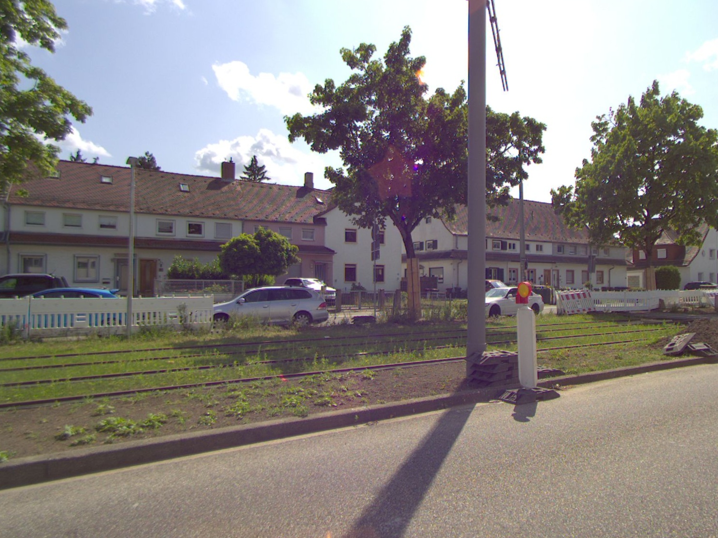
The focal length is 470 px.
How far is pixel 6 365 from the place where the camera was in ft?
29.2

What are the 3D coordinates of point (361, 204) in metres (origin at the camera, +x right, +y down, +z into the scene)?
(0.13, -2.52, 19.18)

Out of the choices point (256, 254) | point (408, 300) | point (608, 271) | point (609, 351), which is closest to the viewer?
point (609, 351)

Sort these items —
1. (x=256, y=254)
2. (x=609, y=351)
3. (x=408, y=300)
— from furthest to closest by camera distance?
1. (x=256, y=254)
2. (x=408, y=300)
3. (x=609, y=351)

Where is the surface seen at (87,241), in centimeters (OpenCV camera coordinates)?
(-1547, -152, 2812)

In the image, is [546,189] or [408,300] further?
[546,189]

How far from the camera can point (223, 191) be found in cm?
3508

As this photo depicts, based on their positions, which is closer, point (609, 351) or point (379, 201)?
point (609, 351)

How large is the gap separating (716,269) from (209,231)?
59.2 meters

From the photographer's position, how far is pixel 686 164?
2311 cm

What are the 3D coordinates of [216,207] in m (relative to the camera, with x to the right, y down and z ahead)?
(-9.64, -4.00, 32.79)

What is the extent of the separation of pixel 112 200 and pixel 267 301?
19.7 metres

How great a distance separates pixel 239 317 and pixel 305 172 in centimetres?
2687

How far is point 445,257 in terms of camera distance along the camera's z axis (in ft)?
138

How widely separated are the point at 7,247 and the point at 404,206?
2332cm

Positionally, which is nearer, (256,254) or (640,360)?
(640,360)

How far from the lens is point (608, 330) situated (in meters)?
13.6

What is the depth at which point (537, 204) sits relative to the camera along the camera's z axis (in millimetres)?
51964

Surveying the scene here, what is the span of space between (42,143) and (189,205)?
17002 mm

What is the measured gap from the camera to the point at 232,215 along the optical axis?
1282 inches

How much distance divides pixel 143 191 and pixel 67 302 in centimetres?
2124

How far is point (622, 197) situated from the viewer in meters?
23.2

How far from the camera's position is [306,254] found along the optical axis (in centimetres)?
3490
